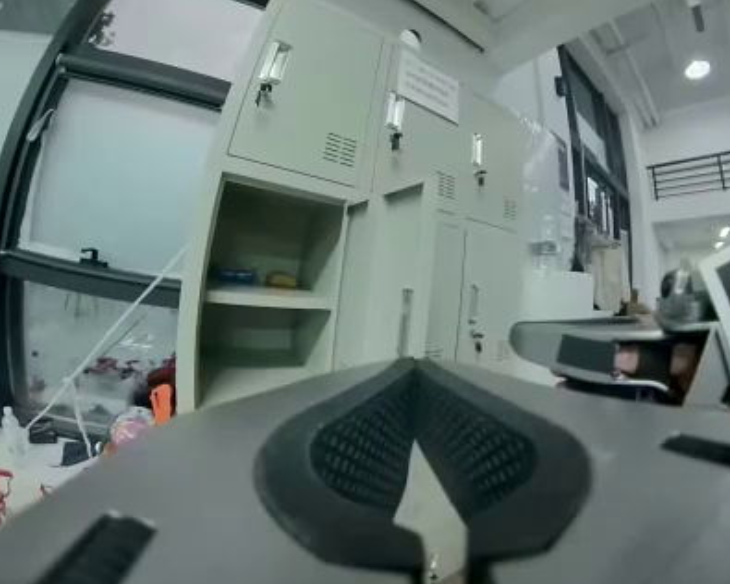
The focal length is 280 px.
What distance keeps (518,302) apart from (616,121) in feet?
19.965

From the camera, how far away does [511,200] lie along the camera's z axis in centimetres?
78.2

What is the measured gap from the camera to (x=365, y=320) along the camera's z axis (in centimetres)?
46.4

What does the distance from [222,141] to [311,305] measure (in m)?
0.342

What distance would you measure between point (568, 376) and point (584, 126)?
447.9cm

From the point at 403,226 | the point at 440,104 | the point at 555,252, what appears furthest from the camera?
the point at 555,252

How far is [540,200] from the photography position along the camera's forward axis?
3.160 ft

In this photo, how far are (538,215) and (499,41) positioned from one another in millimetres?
1232

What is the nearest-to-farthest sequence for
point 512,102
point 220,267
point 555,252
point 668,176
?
point 220,267
point 555,252
point 512,102
point 668,176

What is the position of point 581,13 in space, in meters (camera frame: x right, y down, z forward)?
(1.071, -1.363, 0.694)

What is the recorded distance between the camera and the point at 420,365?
0.111 metres

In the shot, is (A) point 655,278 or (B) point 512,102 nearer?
(B) point 512,102

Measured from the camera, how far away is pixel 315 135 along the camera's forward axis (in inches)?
19.50

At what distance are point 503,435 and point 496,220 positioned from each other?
80.5 centimetres

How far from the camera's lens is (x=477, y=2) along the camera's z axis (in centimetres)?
102.3

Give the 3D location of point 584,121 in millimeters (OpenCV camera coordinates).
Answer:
(3130, -2323, 2725)

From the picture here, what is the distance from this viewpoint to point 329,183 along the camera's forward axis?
0.523 m

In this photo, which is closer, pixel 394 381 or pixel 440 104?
pixel 394 381

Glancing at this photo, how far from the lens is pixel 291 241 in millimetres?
889

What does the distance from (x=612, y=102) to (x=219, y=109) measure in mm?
6217

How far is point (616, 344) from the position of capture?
0.405 feet

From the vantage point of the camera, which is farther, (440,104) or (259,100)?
(440,104)

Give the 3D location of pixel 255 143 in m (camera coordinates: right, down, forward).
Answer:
(-0.207, -0.258, 0.452)
